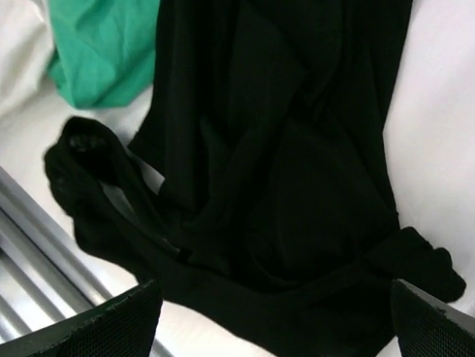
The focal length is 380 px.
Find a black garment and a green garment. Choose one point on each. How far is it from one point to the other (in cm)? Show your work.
Black garment: pixel (269, 232), depth ≈ 26.0 cm
Green garment: pixel (101, 67), depth ≈ 27.2 cm
Gap in the image plane ≈ 17.1 cm
Depth gap = 27.2 − 26.0 = 1.2 cm
Straight-line distance = √(gap in the image plane² + depth gap²) = √(17.1² + 1.2²) = 17.1 cm
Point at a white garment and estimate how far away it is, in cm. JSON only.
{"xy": [13, 35], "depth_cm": 27.6}
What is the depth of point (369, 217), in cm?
24.1
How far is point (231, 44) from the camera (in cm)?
25.8
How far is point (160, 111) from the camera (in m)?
0.29
